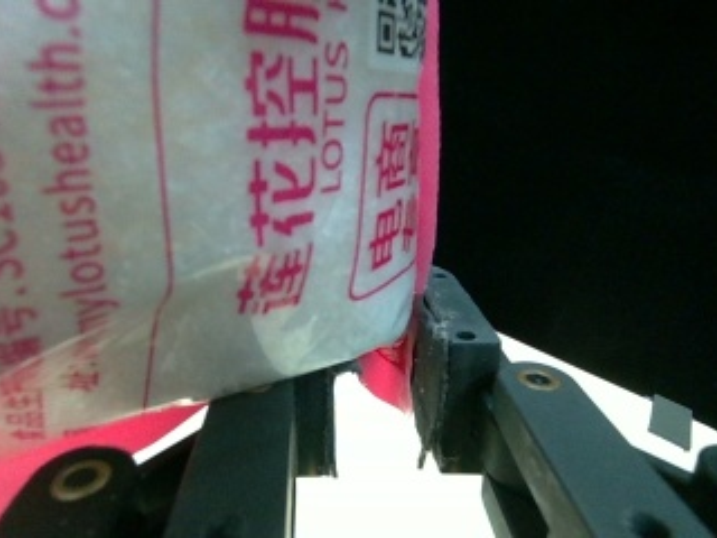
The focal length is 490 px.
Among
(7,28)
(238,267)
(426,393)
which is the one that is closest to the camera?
(7,28)

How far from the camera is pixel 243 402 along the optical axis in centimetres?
6.6

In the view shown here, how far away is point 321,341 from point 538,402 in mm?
31

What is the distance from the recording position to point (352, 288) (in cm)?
7.2

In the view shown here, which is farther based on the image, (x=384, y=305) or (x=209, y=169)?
(x=384, y=305)

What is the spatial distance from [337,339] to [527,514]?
0.120 feet

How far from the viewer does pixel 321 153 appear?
60mm

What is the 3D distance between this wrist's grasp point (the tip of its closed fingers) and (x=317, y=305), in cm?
4.5

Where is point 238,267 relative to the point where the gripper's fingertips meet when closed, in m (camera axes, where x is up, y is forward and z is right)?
(0.008, -0.053, -0.017)

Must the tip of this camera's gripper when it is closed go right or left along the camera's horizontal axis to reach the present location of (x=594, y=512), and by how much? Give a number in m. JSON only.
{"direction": "right", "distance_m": 0.022}

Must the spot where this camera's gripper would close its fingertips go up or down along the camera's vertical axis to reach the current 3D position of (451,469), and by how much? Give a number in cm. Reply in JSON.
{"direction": "down", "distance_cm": 2.6}

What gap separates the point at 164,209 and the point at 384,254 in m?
0.03

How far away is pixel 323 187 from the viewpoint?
2.44 inches

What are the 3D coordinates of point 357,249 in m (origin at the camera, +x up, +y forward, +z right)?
(0.003, 0.070, 0.000)

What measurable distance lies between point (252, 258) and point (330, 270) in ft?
0.04

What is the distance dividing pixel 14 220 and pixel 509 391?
0.212 feet

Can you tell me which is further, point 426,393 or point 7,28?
point 426,393

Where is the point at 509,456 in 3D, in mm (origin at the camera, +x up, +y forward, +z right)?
(-27, 72, 22)

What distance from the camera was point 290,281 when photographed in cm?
6.5

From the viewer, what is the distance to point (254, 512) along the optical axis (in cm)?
4.9

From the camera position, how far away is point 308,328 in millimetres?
70

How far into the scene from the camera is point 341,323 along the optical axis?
0.07m

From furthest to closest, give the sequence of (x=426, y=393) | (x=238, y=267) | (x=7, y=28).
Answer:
1. (x=426, y=393)
2. (x=238, y=267)
3. (x=7, y=28)

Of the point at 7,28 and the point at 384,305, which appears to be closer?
the point at 7,28

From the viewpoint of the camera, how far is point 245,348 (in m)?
0.07

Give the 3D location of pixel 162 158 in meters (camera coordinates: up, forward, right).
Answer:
(0.012, 0.051, -0.021)
